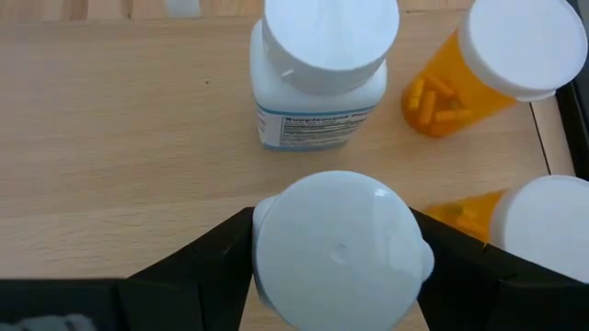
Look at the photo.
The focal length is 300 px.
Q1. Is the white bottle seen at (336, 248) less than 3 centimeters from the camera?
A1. No

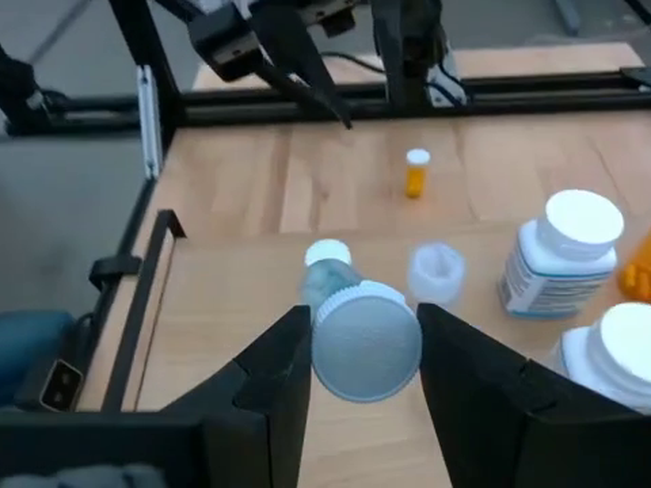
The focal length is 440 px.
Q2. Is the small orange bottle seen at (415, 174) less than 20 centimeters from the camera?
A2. No

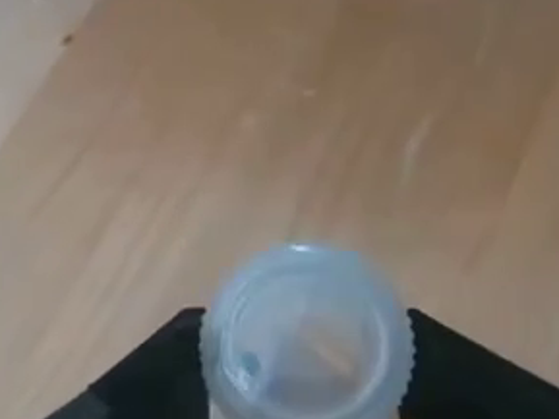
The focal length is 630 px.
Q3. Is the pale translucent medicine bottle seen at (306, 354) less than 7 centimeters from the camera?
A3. No

